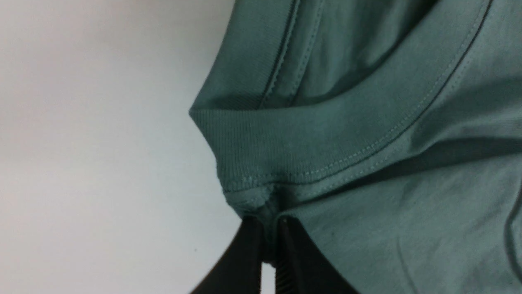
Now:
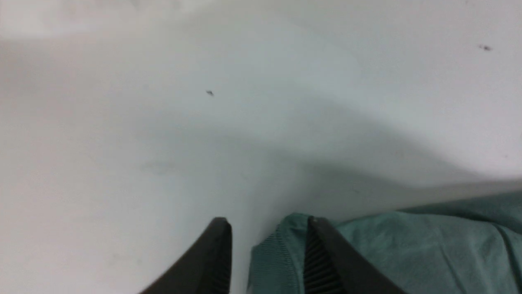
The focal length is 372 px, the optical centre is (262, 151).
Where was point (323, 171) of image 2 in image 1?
out of view
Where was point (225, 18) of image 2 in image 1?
out of view
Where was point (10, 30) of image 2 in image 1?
out of view
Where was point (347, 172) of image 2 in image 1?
out of view
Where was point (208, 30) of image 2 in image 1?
out of view
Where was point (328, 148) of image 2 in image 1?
out of view
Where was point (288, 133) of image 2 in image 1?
out of view
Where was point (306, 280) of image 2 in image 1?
on the gripper
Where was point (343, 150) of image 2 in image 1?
out of view
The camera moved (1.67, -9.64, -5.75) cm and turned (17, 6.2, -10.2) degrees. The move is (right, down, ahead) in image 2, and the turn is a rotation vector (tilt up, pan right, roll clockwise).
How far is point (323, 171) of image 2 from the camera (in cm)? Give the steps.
Match in image 1: out of view, so can't triangulate
Depth ≈ 20.5 cm
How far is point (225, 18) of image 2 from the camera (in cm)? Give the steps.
Match in image 1: out of view, so can't triangulate
Depth ≈ 18.4 cm
